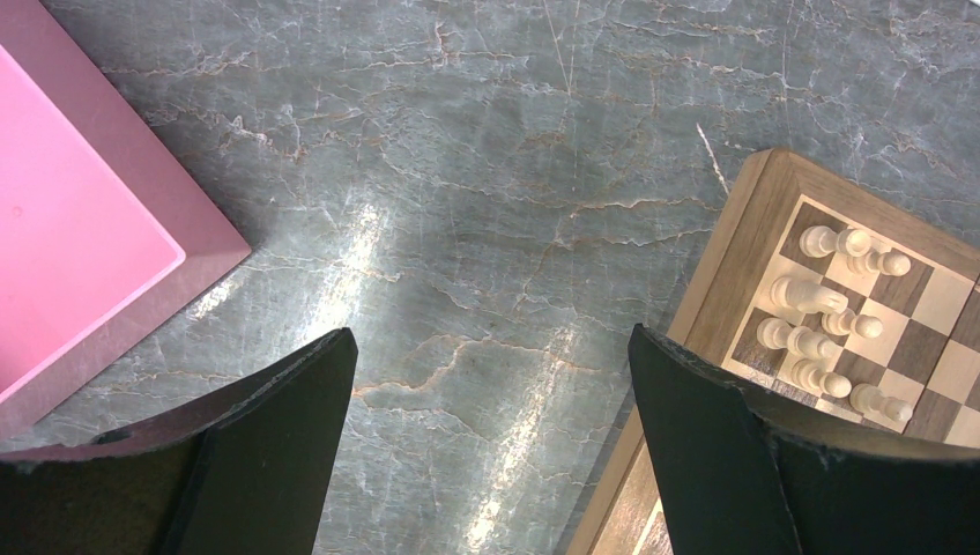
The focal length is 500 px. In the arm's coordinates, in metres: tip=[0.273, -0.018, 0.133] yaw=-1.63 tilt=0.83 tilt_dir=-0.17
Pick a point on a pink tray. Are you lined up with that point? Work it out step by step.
Pink tray: at (120, 242)
Going straight down, the gripper lands at: (465, 300)
Error right in the picture ≈ -0.171 m
Error up in the picture ≈ 0.031 m
Picture right, in the arm's axes = (cos(yaw), sin(yaw)) = (cos(-1.63), sin(-1.63)) = (-0.059, -0.998)
Picture up, in the arm's axes = (-sin(yaw), cos(yaw)) = (0.998, -0.059)
Move = error right * picture right + error up * picture up = -0.171 * (-0.059, -0.998) + 0.031 * (0.998, -0.059) = (0.041, 0.169) m
Goal = tip + move = (0.273, -0.018) + (0.041, 0.169) = (0.314, 0.151) m
Distance to move = sqrt(0.041^2 + 0.169^2) = 0.174 m
Lined up (within 0.02 m)? 0.174 >= 0.02, so no
